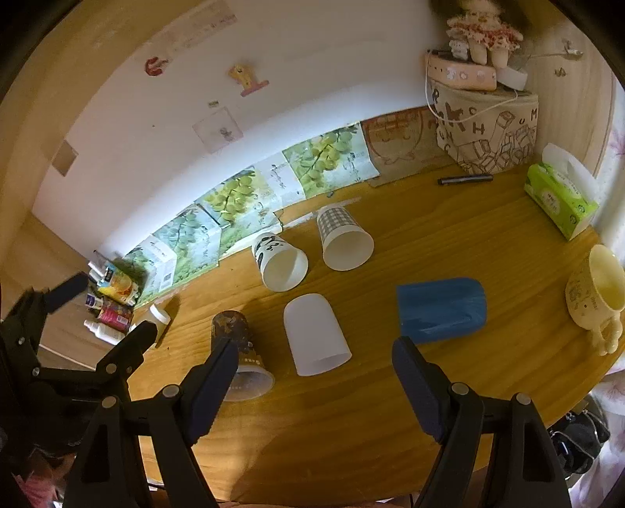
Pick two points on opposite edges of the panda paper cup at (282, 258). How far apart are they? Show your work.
Real size ~ 6.9 cm
Edges: (258, 267), (303, 252)
Size in pixels = sqrt((303 - 258)**2 + (267 - 252)**2) = 47 px
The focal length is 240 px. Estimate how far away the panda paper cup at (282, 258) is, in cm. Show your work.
Depth = focal length * real size / size in pixels = 240 * 6.9 / 47 = 35.2 cm
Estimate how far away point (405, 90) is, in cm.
32.7
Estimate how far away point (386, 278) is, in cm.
33.0
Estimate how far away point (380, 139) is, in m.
0.417
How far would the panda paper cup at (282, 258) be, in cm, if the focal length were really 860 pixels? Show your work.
Depth = focal length * real size / size in pixels = 860 * 6.9 / 47 = 126.3 cm
